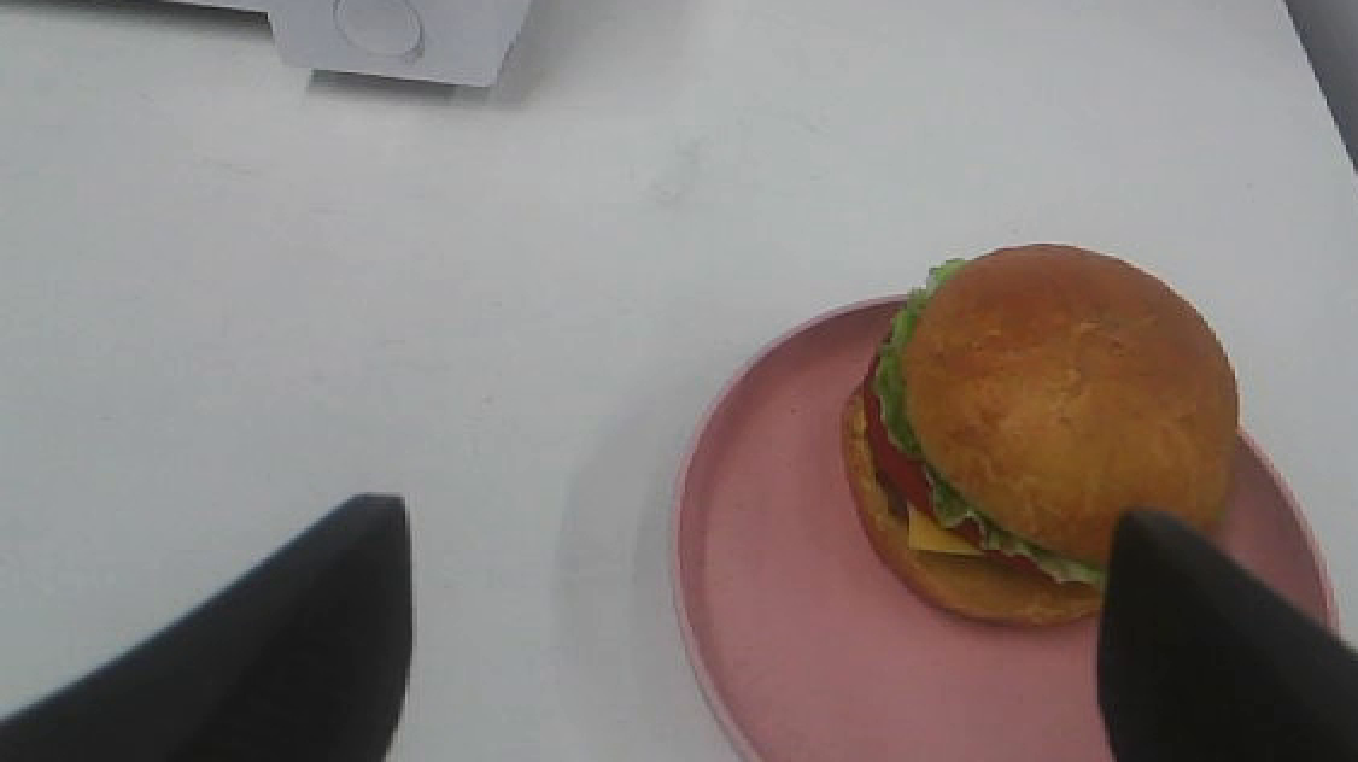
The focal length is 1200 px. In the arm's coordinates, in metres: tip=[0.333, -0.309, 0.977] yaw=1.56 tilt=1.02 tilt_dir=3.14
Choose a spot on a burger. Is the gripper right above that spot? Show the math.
Burger: at (1043, 428)
Where the gripper would land: below the image
Error right in the image ≈ 0.077 m
Error up in the image ≈ 0.117 m
Image right, in the arm's axes = (cos(yaw), sin(yaw)) = (cos(1.56), sin(1.56)) = (0.011, 1.000)
Image up, in the arm's axes = (-sin(yaw), cos(yaw)) = (-1.000, 0.011)
Move = error right × image right + error up × image up = 0.077 × (0.011, 1.000) + 0.117 × (-1.000, 0.011) = (-0.116, 0.078) m
Goal = tip + move = (0.333, -0.309) + (-0.116, 0.078) = (0.217, -0.231) m
Length of the move = √((-0.116)² + 0.078²) = 0.140 m
Lined up (within 0.02 m)? 0.140 ≥ 0.02, so no
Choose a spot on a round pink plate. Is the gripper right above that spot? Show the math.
Round pink plate: at (797, 683)
Where the gripper would land: below the image
Error right in the image ≈ 0.012 m
Error up in the image ≈ 0.073 m
Image right, in the arm's axes = (cos(yaw), sin(yaw)) = (cos(1.56), sin(1.56)) = (0.011, 1.000)
Image up, in the arm's axes = (-sin(yaw), cos(yaw)) = (-1.000, 0.011)
Move = error right × image right + error up × image up = 0.012 × (0.011, 1.000) + 0.073 × (-1.000, 0.011) = (-0.073, 0.013) m
Goal = tip + move = (0.333, -0.309) + (-0.073, 0.013) = (0.260, -0.296) m
Length of the move = √((-0.073)² + 0.013²) = 0.074 m
Lined up (within 0.02 m)? 0.074 ≥ 0.02, so no
